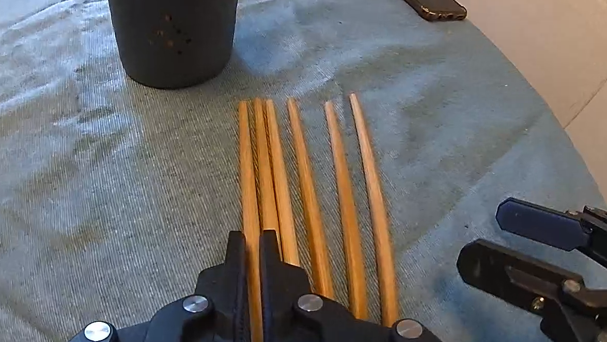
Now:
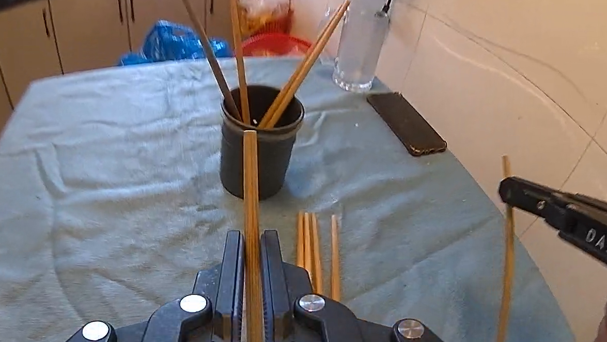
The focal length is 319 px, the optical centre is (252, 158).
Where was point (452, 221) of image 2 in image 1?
[502, 113]
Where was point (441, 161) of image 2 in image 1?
[465, 31]
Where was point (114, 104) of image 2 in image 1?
[0, 5]
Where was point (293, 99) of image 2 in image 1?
out of view
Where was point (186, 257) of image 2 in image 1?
[56, 214]
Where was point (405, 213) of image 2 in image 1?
[440, 98]
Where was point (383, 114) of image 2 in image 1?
out of view
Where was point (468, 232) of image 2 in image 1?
[524, 131]
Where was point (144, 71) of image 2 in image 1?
out of view
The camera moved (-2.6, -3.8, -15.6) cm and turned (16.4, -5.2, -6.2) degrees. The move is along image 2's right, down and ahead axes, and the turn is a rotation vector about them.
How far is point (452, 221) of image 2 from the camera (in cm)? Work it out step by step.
Same point in image 1: (502, 113)
Lens distortion: too large to triangulate
Estimated depth ≈ 33.9 cm
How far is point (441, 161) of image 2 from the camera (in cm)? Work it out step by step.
Same point in image 1: (465, 31)
Lens distortion: too large to triangulate
Estimated depth ≈ 42.8 cm
